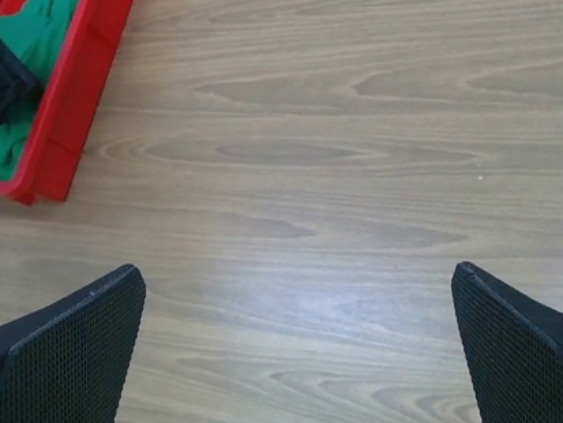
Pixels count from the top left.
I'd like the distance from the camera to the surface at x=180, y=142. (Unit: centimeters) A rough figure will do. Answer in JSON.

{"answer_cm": 59}

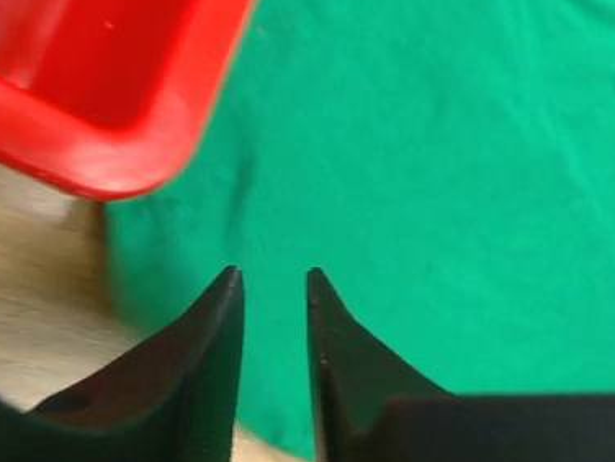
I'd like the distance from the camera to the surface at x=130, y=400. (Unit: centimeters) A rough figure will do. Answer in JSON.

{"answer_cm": 8}

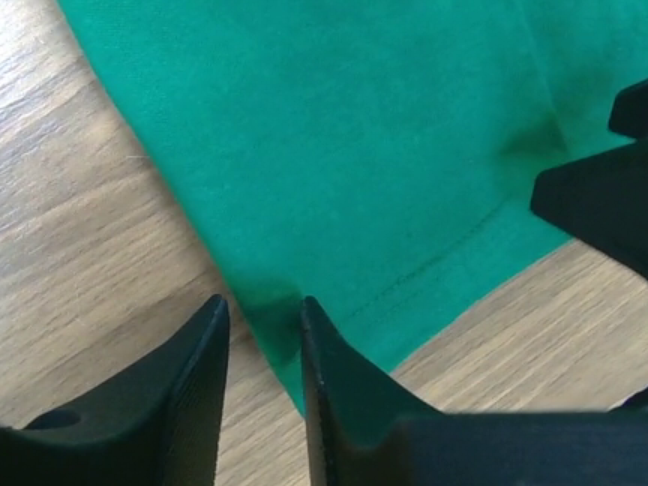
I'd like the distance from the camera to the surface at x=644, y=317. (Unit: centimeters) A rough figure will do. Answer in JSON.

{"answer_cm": 22}

